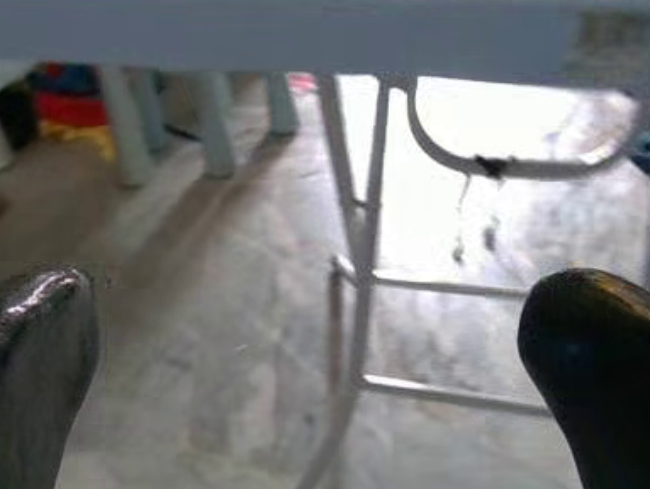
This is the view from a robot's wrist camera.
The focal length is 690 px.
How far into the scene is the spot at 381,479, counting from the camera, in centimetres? 94.9 cm
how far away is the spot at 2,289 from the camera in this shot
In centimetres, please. 8.0 cm
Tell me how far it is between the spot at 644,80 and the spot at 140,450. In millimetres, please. 886 mm
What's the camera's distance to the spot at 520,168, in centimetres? 80.1 cm
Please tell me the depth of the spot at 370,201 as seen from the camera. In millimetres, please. 833 mm
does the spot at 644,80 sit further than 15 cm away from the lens yep
